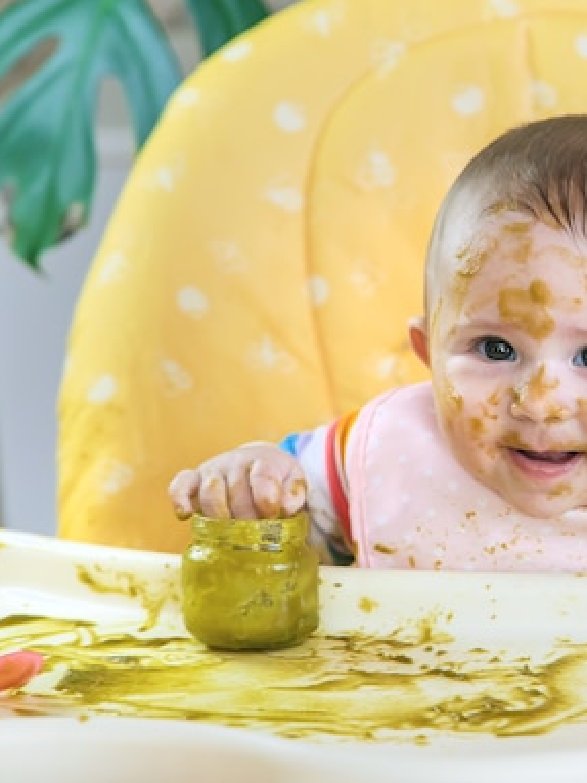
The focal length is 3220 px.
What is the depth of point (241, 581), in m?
1.292
